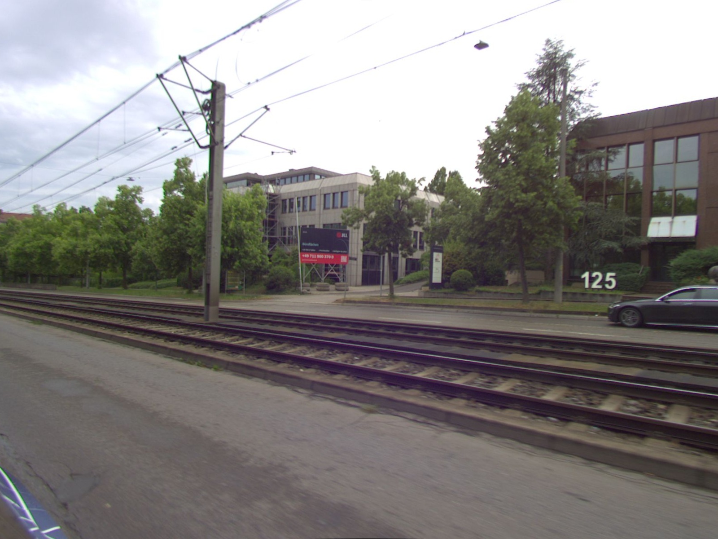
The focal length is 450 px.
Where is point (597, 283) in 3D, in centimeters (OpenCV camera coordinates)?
(1472, 85, 2728)

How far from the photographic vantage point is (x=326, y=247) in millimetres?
40260

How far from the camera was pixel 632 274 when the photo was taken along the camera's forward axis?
1035 inches

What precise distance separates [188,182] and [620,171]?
1377 inches

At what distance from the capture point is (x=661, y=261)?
31280 millimetres

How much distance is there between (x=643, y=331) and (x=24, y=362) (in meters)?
16.0

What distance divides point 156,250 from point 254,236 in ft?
31.8

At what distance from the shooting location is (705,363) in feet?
21.0

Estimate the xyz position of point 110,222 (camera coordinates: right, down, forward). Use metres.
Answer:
(-26.93, -4.94, 49.21)

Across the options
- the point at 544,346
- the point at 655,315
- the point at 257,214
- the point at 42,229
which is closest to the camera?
the point at 544,346

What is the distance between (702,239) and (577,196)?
12.7 metres

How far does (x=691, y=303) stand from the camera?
14188 mm

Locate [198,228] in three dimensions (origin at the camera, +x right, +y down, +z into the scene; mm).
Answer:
(-12339, -3035, 34731)

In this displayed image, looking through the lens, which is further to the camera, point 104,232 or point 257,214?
point 104,232

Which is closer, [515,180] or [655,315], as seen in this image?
[655,315]

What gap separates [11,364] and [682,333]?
54.0 ft

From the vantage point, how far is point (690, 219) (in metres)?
26.7

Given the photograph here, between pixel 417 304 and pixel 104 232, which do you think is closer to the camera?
pixel 417 304

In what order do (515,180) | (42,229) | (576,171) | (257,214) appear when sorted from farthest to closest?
(42,229)
(257,214)
(576,171)
(515,180)

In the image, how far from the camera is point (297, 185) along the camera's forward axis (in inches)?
2086

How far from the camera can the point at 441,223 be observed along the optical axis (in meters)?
41.3

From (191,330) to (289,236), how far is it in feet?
135

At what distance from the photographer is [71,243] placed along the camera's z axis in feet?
177
